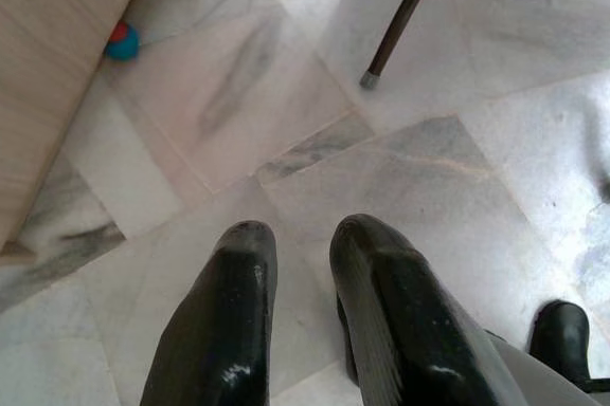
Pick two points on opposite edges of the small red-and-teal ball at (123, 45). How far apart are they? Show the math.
Physical size: about 6.2 cm
Opposite edges: (116, 60), (133, 27)
Size in the image = sqrt((133 - 116)^2 + (60 - 27)^2) = 37 px
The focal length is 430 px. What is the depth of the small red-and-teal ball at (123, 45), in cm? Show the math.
Distance from the camera = focal length * physical size / size in the image = 430 * 6.2 / 37 = 72.1 cm
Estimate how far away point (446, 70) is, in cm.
69.2
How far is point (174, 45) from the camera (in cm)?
74.8
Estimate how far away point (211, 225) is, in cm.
70.5
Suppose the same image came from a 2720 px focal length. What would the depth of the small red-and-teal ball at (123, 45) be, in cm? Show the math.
Distance from the camera = focal length * physical size / size in the image = 2720 * 6.2 / 37 = 455.8 cm
